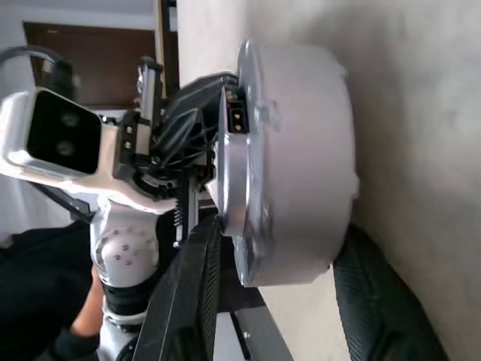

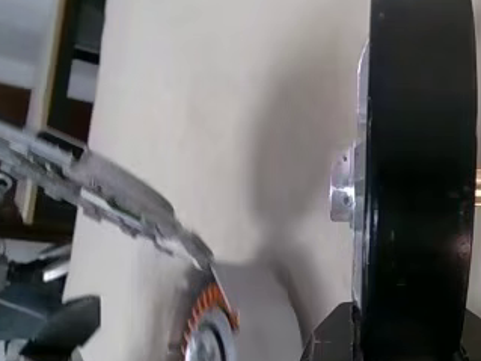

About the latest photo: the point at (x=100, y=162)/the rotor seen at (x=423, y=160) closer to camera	the rotor seen at (x=423, y=160)
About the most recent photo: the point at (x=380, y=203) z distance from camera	2.9 inches
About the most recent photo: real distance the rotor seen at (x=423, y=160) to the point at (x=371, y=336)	1.0 inches
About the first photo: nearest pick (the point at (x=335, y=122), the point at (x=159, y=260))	the point at (x=335, y=122)
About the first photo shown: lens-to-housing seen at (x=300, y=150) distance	2.7 inches
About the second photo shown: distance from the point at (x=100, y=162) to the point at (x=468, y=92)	5.9 inches
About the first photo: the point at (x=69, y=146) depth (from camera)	5.9 inches
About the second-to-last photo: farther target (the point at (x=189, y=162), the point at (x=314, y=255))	the point at (x=189, y=162)
